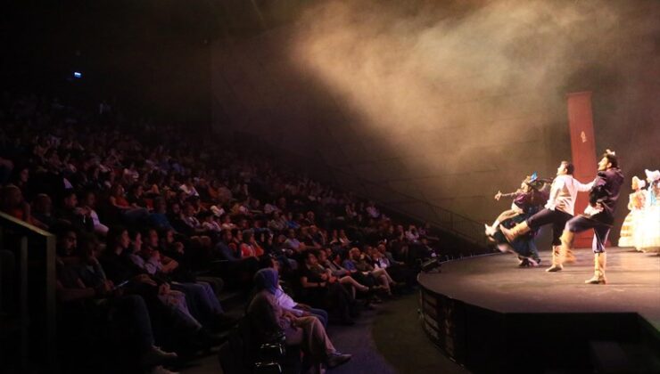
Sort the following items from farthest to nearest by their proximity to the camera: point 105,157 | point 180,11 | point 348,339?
point 180,11
point 105,157
point 348,339

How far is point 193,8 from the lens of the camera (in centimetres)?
1449

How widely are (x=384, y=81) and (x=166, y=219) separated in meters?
8.77

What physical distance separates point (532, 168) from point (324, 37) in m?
6.78

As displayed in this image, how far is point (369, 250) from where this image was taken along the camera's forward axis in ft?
30.0

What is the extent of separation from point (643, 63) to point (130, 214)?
11.2 m

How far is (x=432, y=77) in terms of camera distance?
13570mm

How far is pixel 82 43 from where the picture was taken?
14.0 m

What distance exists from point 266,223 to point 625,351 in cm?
701

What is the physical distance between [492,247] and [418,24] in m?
6.31

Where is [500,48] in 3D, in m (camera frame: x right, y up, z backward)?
(4.28, 3.47, -12.18)

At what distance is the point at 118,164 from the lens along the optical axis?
9.10 metres

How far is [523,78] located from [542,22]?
5.08 ft

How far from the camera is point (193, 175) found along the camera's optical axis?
11117mm

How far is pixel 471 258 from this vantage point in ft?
33.0

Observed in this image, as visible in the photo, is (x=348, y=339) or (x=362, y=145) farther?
(x=362, y=145)

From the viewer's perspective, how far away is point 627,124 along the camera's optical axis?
1155 cm

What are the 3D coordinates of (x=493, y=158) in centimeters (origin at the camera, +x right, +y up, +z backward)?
(458, 81, -1361)

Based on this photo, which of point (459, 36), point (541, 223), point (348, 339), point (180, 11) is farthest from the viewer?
point (180, 11)

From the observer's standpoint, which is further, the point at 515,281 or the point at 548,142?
the point at 548,142

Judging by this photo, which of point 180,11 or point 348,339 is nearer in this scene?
point 348,339

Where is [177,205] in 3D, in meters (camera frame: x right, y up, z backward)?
(-2.32, -0.28, -7.43)

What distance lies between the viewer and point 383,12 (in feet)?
41.2
